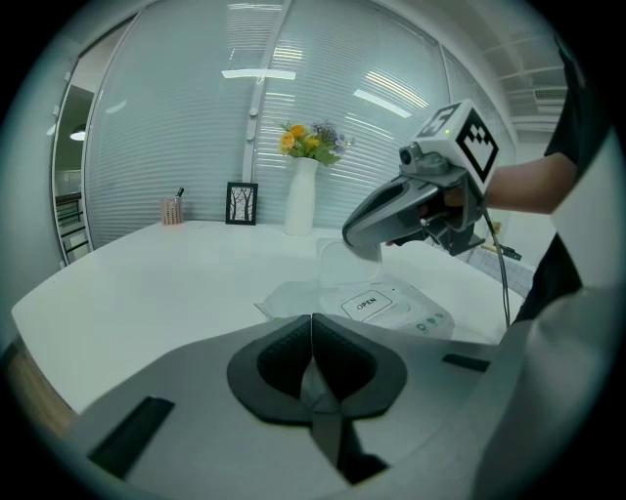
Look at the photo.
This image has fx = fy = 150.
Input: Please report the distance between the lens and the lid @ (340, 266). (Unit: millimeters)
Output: 164 mm.
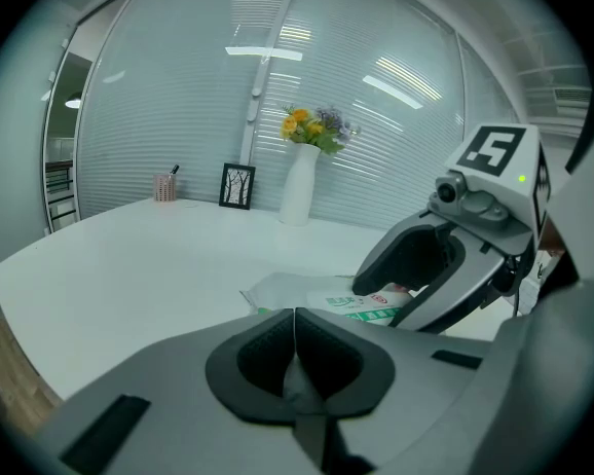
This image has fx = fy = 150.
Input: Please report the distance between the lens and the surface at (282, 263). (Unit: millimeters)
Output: 252 mm.
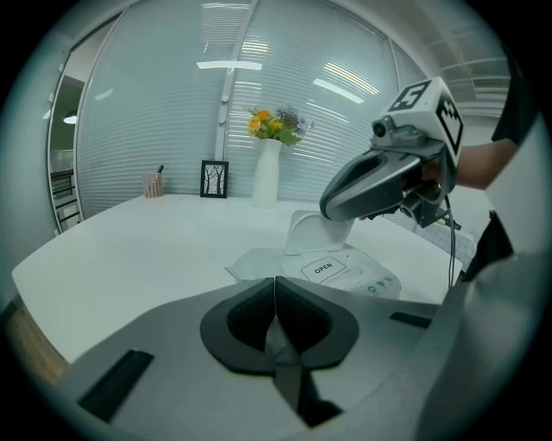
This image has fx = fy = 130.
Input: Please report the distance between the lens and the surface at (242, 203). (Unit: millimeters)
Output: 485 mm.
